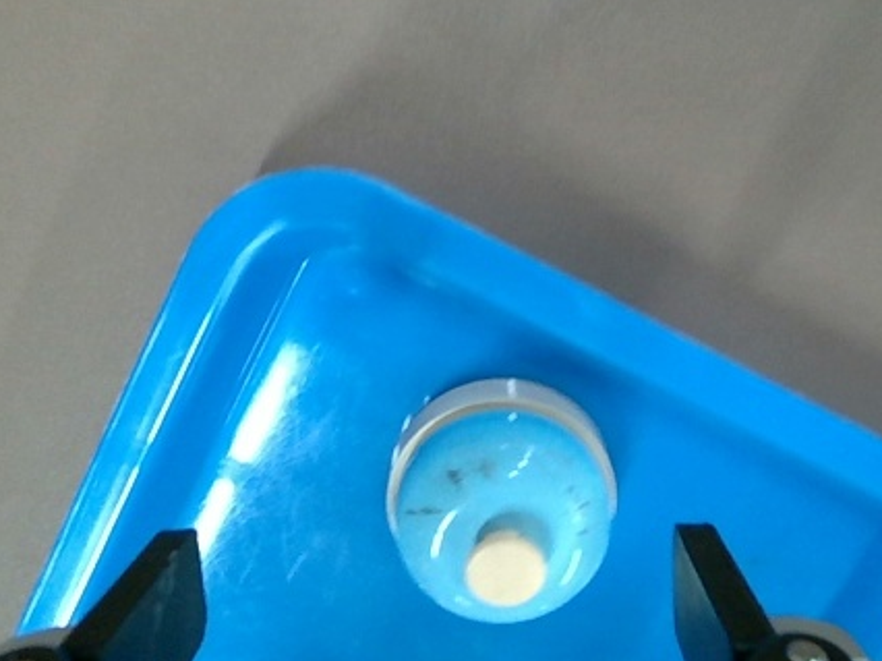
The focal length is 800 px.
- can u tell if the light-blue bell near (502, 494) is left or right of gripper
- Right
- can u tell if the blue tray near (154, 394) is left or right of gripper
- Left
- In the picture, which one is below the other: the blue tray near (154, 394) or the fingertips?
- The fingertips
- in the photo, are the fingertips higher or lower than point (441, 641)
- Higher
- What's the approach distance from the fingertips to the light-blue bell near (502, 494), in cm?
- 4cm
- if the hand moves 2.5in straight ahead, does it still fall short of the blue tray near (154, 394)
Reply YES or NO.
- NO
